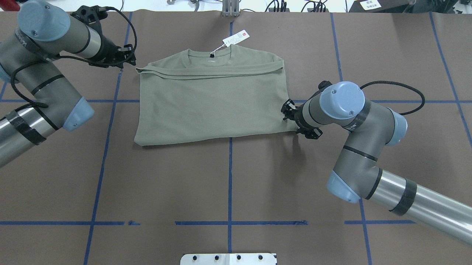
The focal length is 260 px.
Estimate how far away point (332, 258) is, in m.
0.73
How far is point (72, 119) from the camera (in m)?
0.56
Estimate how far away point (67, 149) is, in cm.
82.7
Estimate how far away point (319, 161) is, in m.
0.82
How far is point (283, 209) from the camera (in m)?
0.77
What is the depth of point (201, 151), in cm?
83.2
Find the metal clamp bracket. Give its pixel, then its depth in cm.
(196, 2), 119.2 cm
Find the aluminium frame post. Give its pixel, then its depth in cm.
(230, 8), 99.1 cm
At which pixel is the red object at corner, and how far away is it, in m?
(7, 5), 1.119 m
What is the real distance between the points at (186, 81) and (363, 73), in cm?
64.1
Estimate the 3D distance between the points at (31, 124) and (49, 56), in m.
0.15
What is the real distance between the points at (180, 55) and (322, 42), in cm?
54.0
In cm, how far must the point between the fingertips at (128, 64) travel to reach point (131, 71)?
12.7
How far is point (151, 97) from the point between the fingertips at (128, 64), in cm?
12.9
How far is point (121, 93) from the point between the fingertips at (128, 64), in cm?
13.1
